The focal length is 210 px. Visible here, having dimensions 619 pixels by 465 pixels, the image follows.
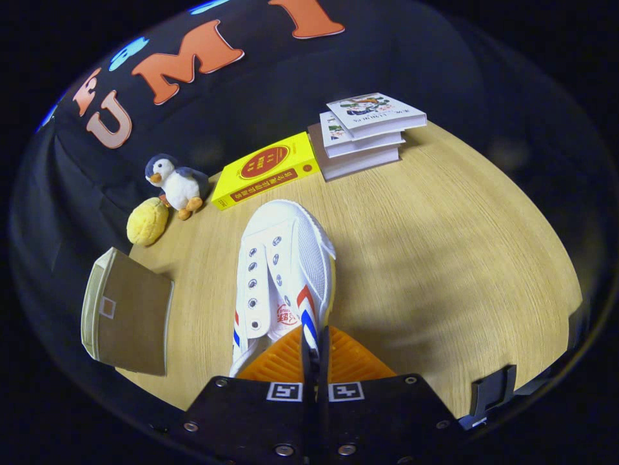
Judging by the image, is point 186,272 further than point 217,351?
Yes

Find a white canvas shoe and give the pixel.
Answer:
[282, 278]

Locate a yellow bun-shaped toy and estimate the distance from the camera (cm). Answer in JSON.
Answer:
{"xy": [146, 221], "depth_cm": 50.4}

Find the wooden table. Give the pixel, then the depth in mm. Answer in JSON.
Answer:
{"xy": [443, 258], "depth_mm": 215}

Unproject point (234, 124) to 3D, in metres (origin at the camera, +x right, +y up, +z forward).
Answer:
(-0.255, 0.418, 0.598)

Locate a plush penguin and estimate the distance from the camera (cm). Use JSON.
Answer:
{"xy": [176, 184], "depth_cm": 49.4}

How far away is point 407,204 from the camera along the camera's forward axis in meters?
0.29

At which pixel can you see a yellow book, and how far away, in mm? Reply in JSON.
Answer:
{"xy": [266, 171], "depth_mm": 450}

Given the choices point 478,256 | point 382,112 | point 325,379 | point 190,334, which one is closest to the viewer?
point 325,379

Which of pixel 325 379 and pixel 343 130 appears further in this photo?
pixel 343 130

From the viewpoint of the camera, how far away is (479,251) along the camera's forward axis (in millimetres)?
196

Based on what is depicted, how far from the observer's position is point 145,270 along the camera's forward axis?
326 mm

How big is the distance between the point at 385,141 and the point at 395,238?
0.727 ft

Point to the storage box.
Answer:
(124,313)

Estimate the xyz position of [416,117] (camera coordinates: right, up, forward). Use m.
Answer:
(0.194, 0.245, 0.298)

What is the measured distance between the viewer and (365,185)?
357 millimetres

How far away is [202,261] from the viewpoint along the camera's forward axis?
39.3cm

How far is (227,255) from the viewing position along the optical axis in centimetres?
37.3

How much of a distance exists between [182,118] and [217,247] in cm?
58.2

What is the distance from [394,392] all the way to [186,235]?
22.50 inches

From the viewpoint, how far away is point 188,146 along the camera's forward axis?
0.65 meters

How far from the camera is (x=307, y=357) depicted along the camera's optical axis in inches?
3.77

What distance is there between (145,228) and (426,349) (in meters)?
0.73
